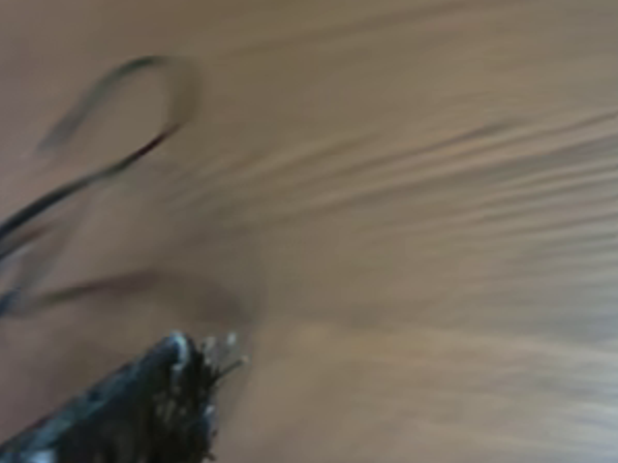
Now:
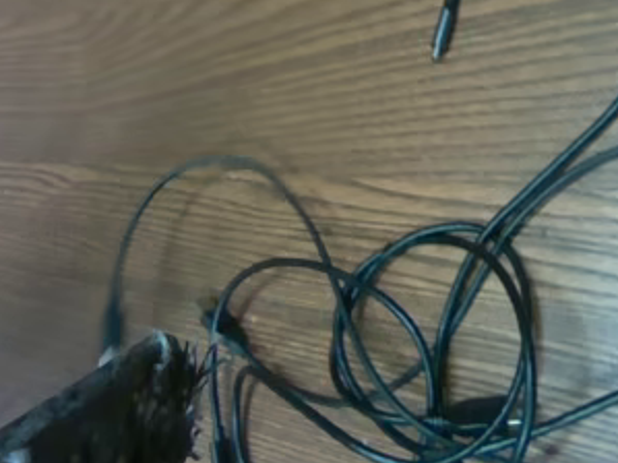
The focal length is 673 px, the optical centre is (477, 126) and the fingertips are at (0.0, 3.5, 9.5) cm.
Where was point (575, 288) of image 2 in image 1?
[578, 436]
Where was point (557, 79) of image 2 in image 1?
[548, 229]
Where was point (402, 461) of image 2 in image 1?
out of view
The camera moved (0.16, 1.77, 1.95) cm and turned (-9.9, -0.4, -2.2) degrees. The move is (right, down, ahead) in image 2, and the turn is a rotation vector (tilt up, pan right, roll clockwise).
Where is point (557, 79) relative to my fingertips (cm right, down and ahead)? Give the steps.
Match in image 1: (548, 229)
Lens distortion: small
Without the rotation = (548, 229) rotated by (9.9, 0.4, 2.2) degrees = (550, 115)
Disparity in y = 115 - 79 = 36 px
Pixels from centre = 115 - 126 = -11 px
Depth = (focal length * move down - pixels from centre * move ahead) / disparity = (673 * 1.77 - (-11) * 1.95) / 36 = (1191.21 - (-21.45)) / 36 = 1212.66 / 36 = 33.7 cm
Right of the camera = (x - centre x) * depth / focal length = (557 - 477) * 33.7 / 673 = 4.0 cm
Down from the camera = (y - centre y) * depth / focal length = (79 - 126) * 33.7 / 673 = -2.4 cm
Offset = (right, down, depth) - fingertips = (4.0, -2.4, 33.7) - (0.0, 3.5, 9.5) = (4.0, -5.9, 24.2) cm
Between the fingers? no
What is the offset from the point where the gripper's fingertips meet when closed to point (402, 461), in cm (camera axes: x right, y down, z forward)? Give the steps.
Match in image 1: out of view, so can't triangulate
Estimated depth ≈ 31.5 cm
Right of the camera = (x - centre x) * depth / focal length = (402 - 477) * 31.5 / 673 = -3.5 cm
Down from the camera = (y - centre y) * depth / focal length = (461 - 126) * 31.5 / 673 = 15.7 cm
Offset = (right, down, depth) - fingertips = (-3.5, 15.7, 31.5) - (0.0, 3.5, 9.5) = (-3.5, 12.2, 22.0) cm
Between the fingers? no
